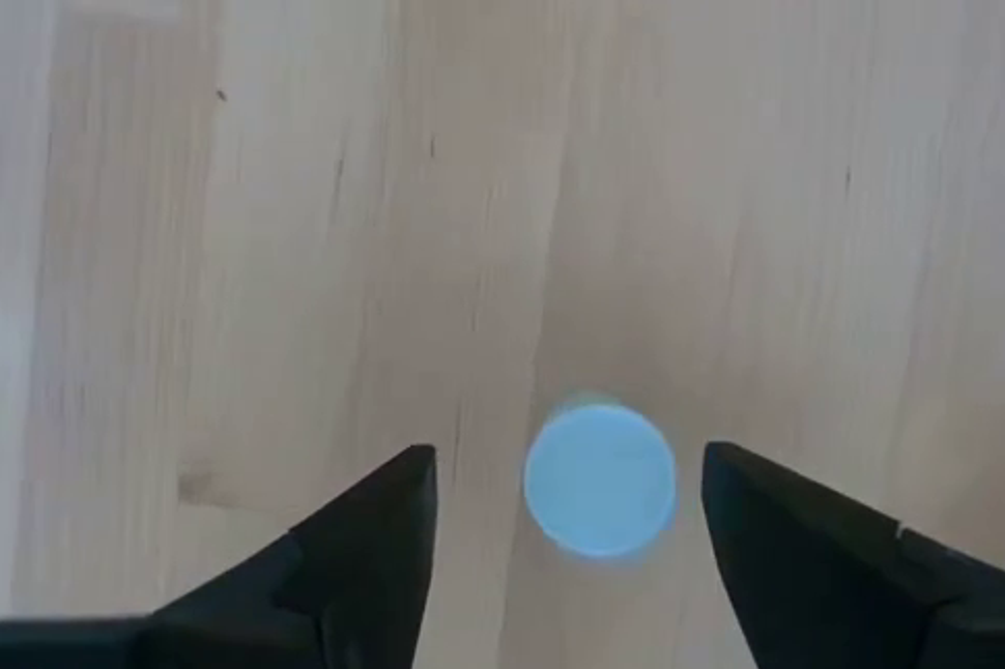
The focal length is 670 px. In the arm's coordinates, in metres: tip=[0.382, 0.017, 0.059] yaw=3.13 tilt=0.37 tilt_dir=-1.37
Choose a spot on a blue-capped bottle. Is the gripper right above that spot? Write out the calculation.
Blue-capped bottle: pixel (601, 481)
Spot straight below the gripper: (571, 480)
Error right in the image: about 0.005 m
Error up in the image: about 0.000 m
Image right, in the arm's axes = (cos(yaw), sin(yaw)) = (cos(3.13), sin(3.13)) = (-1.000, 0.012)
Image up, in the arm's axes = (-sin(yaw), cos(yaw)) = (-0.012, -1.000)
Move = error right * image right + error up * image up = 0.005 * (-1.000, 0.012) + 0.000 * (-0.012, -1.000) = (-0.005, 0.000) m
Target = tip + move = (0.382, 0.017) + (-0.005, 0.000) = (0.377, 0.017) m
Distance to move = sqrt((-0.005)^2 + 0.000^2) = 0.005 m
Lined up (within 0.02 m)? 0.005 < 0.02, so yes
